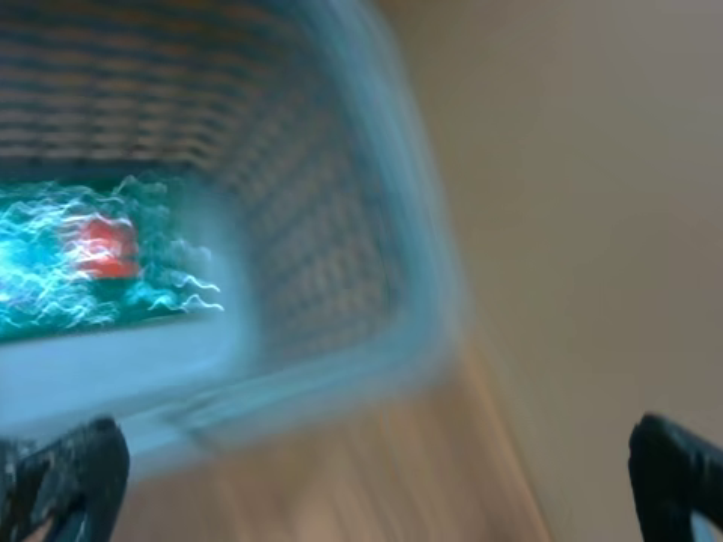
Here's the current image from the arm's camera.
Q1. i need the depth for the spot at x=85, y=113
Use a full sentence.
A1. The camera is separated from the spot at x=85, y=113 by 410 mm.

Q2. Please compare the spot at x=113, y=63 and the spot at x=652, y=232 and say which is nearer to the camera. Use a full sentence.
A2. For the spot at x=113, y=63 versus the spot at x=652, y=232, closer to the camera is the spot at x=113, y=63.

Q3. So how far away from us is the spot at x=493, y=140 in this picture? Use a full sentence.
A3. From where the picture was taken, the spot at x=493, y=140 is about 557 mm away.

